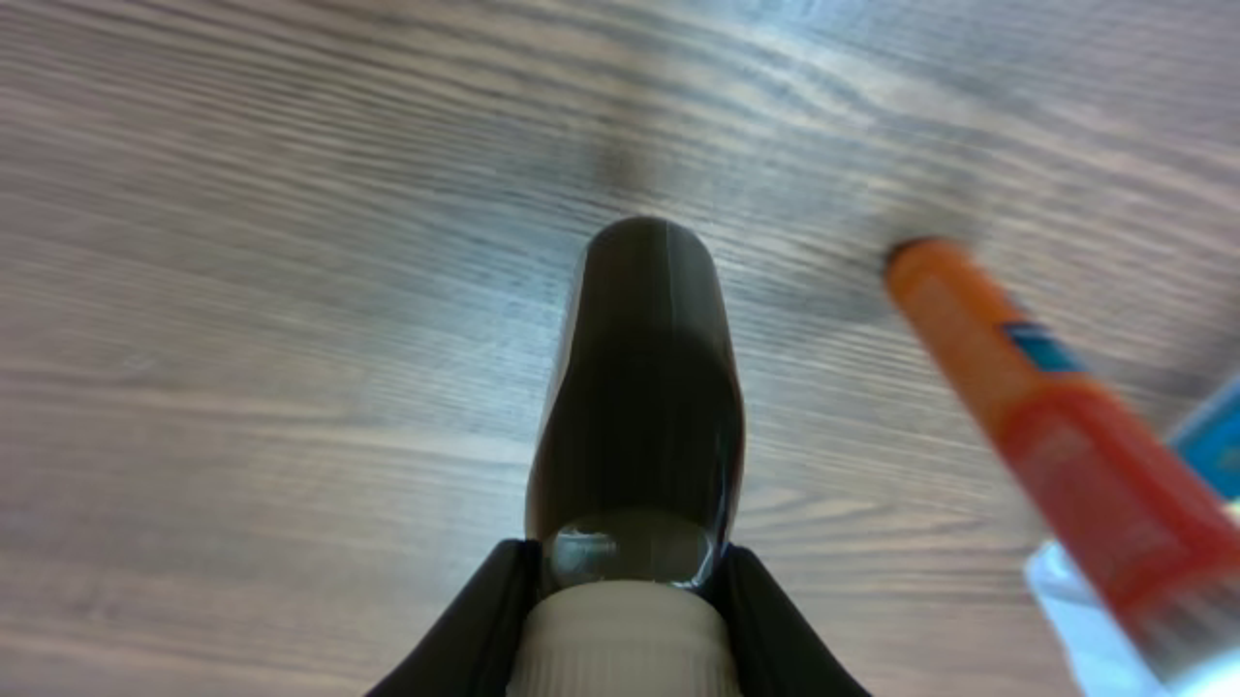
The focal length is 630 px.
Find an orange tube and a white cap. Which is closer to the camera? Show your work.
Orange tube: at (1130, 510), depth ≈ 11.4 cm
White cap: at (622, 637), depth ≈ 6.8 cm
Compare the depths: 6.8 < 11.4
Answer: white cap
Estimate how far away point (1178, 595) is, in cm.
10.2
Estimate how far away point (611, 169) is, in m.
0.184
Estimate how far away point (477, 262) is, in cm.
20.1
